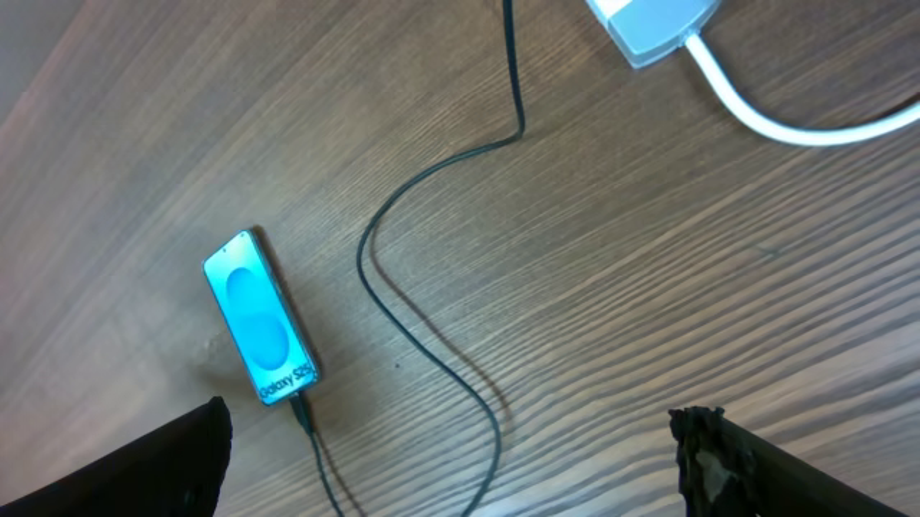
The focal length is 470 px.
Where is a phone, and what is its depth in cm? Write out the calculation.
Location: (266, 332)
Edges: (227, 242), (293, 393)
Span in the image = sqrt((293 - 227)**2 + (393 - 242)**2) = 165 px
Physical span ~ 14.4 cm
Distance = focal length * physical span / span in the image = 470 * 14.4 / 165 = 41.0 cm
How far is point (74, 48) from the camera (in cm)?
48.6
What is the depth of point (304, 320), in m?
0.39
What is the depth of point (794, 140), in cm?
25.7
